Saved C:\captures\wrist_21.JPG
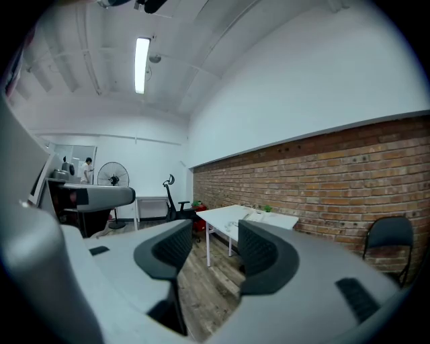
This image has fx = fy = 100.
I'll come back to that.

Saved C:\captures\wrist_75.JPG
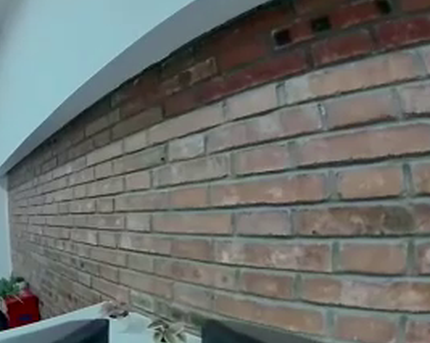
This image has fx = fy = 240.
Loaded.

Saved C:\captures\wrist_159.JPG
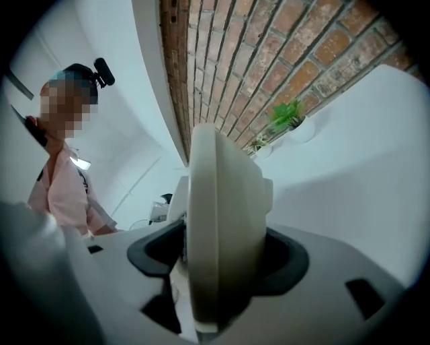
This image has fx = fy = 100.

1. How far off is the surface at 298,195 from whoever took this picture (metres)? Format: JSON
{"estimate_m": 0.13}
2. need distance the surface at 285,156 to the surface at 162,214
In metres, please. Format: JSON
{"estimate_m": 0.33}
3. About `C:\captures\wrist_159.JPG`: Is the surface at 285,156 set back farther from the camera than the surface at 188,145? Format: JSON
{"estimate": false}
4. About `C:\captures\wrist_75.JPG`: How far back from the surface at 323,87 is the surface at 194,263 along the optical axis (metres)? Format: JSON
{"estimate_m": 0.11}
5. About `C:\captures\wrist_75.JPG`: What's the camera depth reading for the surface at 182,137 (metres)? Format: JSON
{"estimate_m": 0.57}
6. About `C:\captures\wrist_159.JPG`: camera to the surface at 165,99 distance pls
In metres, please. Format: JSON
{"estimate_m": 0.56}
